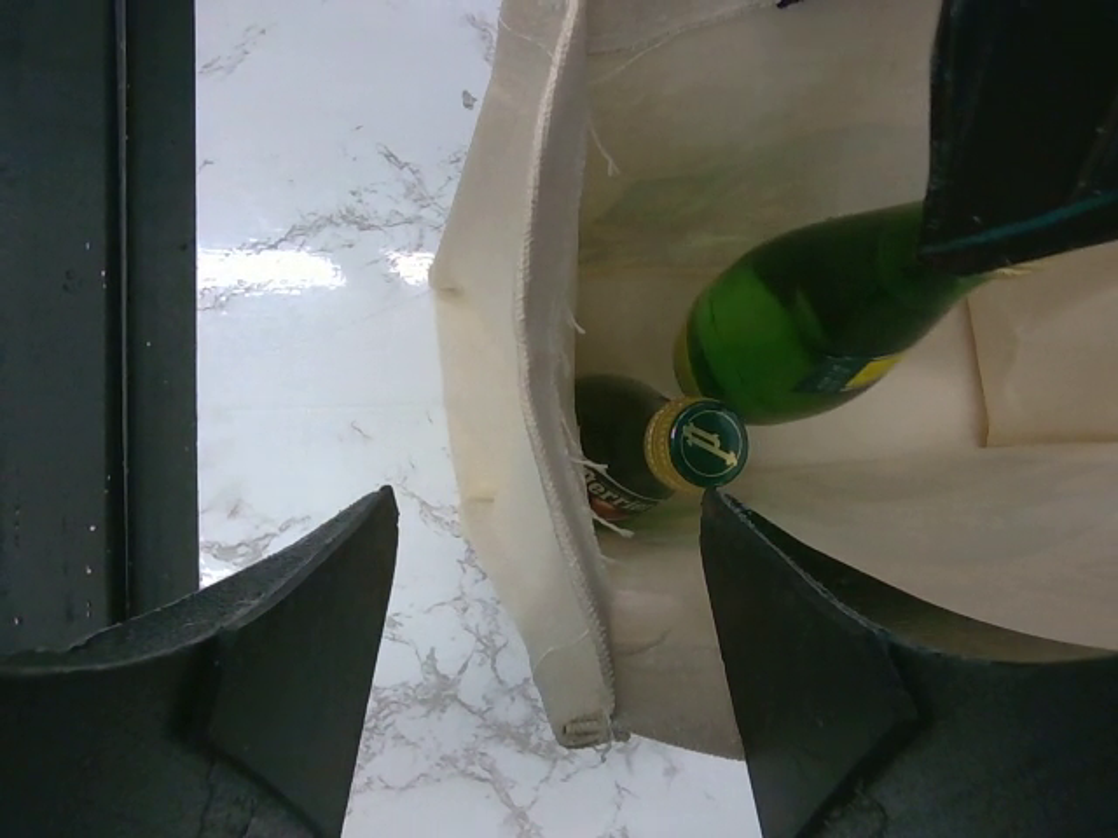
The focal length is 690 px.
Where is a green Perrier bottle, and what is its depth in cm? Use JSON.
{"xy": [813, 315], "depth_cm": 20.7}
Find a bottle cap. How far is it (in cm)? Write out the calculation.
Location: (696, 444)
Endpoints: (647, 454), (744, 431)
Size in the image = √((744 − 647)² + (454 − 431)²) = 100 px
Real size ≈ 2.8 cm
Depth = focal length × real size / size in the image = 690 × 2.8 / 100 = 19.3 cm
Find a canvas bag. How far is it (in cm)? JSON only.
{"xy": [657, 135], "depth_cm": 19.8}
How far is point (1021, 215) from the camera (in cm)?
12.5
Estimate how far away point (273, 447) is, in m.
0.345
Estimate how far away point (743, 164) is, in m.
0.239
